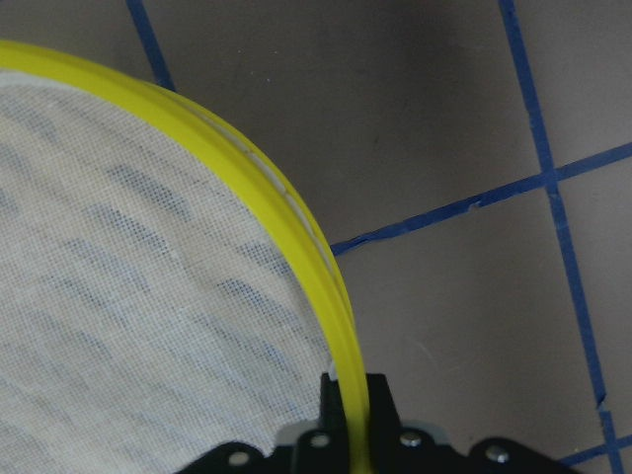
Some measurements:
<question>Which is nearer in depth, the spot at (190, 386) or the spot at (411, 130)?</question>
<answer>The spot at (190, 386)</answer>
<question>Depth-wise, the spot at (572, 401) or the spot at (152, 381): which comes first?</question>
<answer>The spot at (152, 381)</answer>
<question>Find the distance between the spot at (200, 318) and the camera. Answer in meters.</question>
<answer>0.152 metres</answer>
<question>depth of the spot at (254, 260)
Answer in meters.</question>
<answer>0.147 metres</answer>
